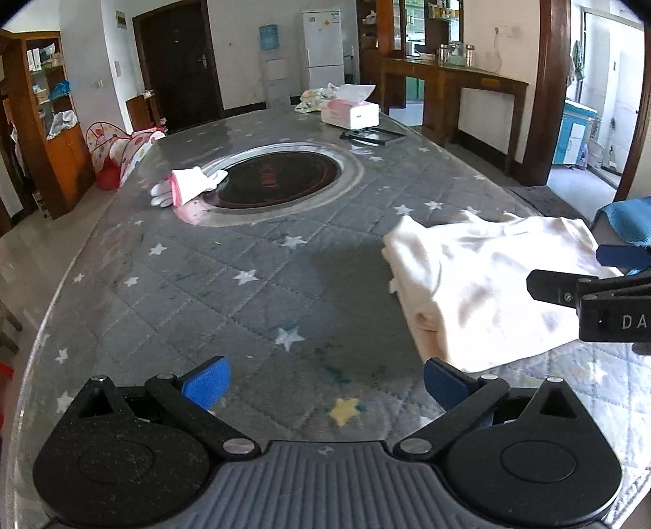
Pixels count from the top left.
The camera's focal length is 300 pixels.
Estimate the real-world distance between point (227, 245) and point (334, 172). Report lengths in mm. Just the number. 224
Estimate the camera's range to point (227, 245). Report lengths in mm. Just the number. 338
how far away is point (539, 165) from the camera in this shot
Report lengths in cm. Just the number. 172
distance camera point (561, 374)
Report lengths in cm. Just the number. 19
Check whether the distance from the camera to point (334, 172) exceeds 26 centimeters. yes
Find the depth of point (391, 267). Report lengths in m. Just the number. 0.26
